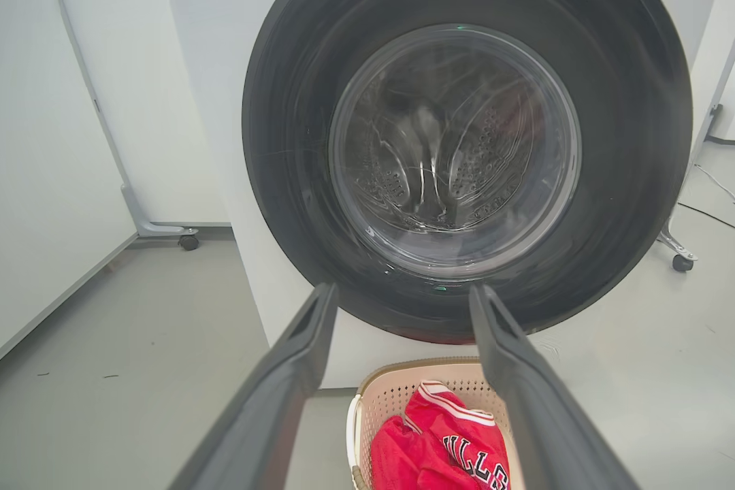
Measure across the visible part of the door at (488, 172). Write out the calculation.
Physical size ≈ 47.3 cm
Endpoints: (248, 172), (685, 172)
Apparent size = 685 - 248 = 437 px
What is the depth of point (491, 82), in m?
0.371
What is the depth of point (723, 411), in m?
0.618
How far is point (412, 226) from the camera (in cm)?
48.6
